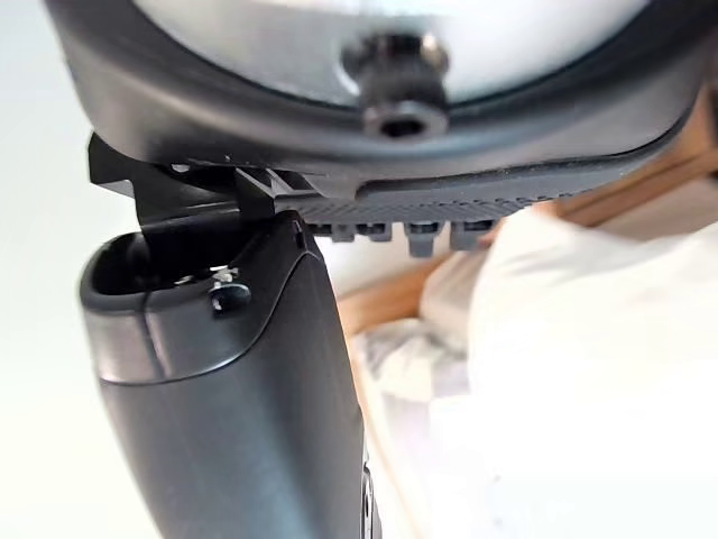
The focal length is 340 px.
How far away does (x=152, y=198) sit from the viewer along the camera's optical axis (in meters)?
0.065

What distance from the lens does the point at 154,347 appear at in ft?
0.162

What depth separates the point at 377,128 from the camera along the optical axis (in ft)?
0.156

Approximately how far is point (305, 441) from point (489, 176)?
0.200 feet

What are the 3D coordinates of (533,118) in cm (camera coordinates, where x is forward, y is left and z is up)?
(4.9, -2.4, 2.2)

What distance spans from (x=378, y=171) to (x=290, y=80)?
1.8 centimetres

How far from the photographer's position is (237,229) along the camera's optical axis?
0.066 meters

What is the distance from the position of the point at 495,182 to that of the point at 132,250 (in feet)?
0.237

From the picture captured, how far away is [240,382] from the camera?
0.178 feet

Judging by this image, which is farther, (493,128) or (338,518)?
(338,518)

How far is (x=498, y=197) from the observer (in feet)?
0.240

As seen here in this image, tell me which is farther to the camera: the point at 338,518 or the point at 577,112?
the point at 338,518

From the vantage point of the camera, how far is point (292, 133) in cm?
4.9

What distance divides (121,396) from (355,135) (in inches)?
2.11

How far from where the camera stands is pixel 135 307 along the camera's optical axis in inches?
1.90

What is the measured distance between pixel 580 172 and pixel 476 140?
1.01 inches

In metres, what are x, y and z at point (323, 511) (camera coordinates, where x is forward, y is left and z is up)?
(0.069, 0.009, -0.048)

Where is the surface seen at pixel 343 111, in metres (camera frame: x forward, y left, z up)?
(0.048, 0.003, 0.023)

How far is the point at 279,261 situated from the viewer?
63 millimetres

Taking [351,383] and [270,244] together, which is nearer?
[270,244]

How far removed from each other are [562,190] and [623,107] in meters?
0.021
